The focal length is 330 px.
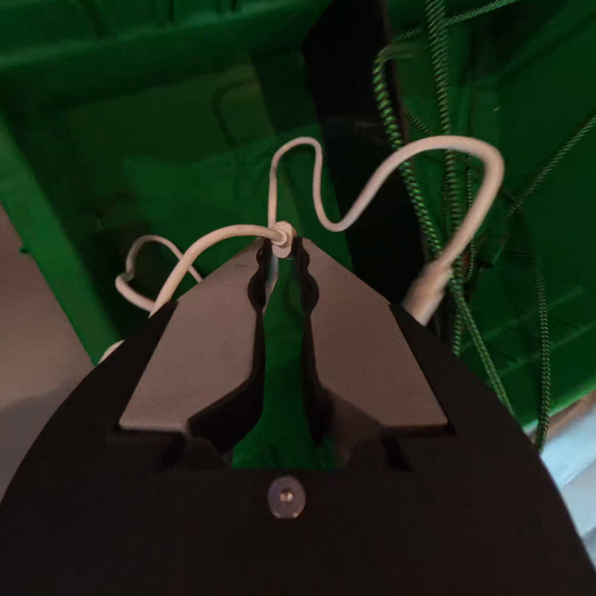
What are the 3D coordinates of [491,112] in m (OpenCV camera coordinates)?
(0.134, -0.130, 0.224)

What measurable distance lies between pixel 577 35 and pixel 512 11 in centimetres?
4.3

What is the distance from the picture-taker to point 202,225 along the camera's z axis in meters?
0.184

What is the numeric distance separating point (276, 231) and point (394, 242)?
6.6 cm

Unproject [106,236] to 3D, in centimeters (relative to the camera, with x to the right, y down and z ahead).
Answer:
(-10.3, -3.4, 16.9)

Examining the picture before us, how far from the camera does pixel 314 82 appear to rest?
170 millimetres

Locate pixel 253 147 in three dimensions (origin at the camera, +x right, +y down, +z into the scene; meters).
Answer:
(-0.026, -0.087, 0.180)

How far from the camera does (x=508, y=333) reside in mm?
210

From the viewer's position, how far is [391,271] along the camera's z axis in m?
0.176

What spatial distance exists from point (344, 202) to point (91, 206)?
0.457ft

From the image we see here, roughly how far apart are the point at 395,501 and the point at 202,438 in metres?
0.034

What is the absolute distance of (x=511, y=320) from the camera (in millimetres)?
219

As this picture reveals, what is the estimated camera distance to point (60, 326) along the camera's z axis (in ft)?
0.577

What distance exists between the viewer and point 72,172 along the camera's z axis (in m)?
0.151

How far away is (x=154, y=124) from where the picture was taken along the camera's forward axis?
0.160 metres

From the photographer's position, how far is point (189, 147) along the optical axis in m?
0.169

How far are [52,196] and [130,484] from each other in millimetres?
118
